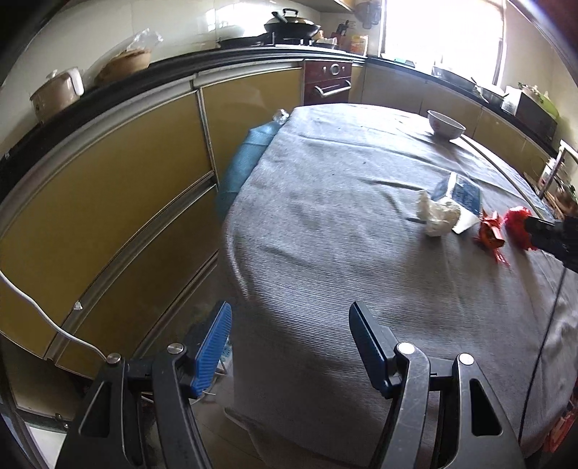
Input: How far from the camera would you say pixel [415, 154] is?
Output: About 0.341 meters
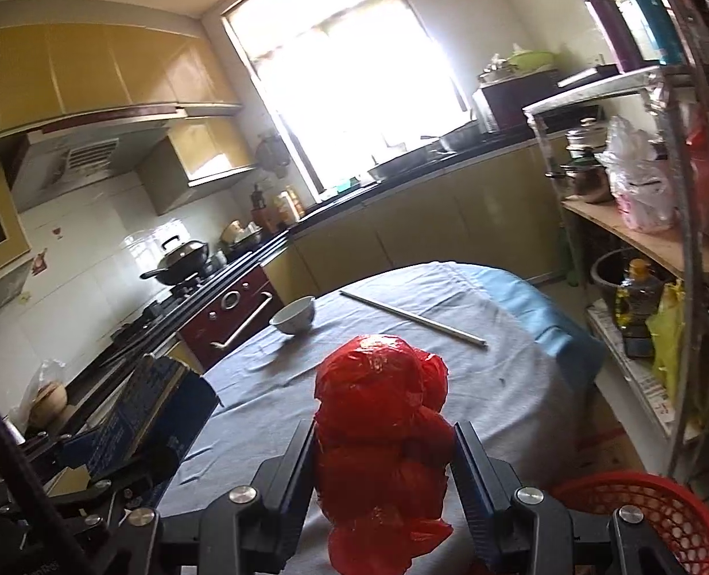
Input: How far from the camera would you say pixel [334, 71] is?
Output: About 2.020 meters
